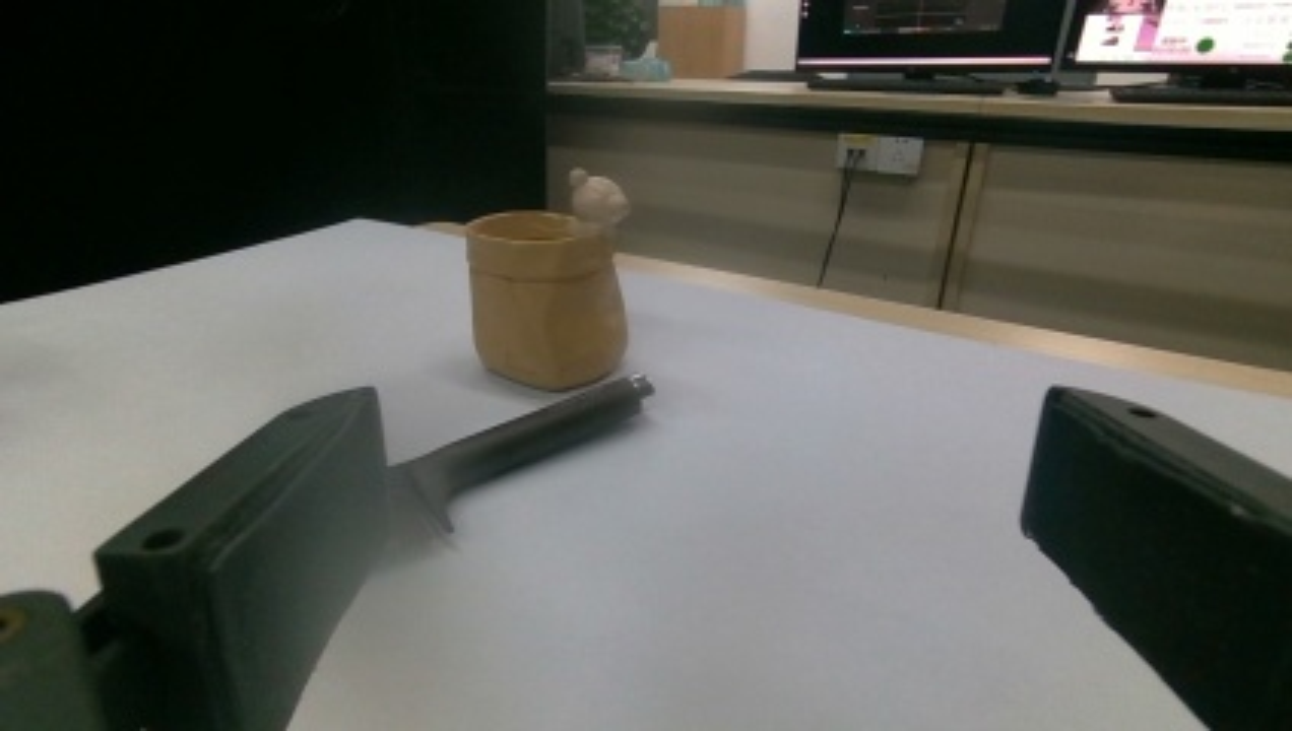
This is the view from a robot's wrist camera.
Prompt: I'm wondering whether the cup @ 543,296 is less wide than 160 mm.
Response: Yes

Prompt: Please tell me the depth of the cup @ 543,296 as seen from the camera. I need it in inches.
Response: 12.7 in

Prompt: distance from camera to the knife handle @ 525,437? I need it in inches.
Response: 11.1 in

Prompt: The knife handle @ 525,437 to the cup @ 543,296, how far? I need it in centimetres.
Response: 7.6 cm

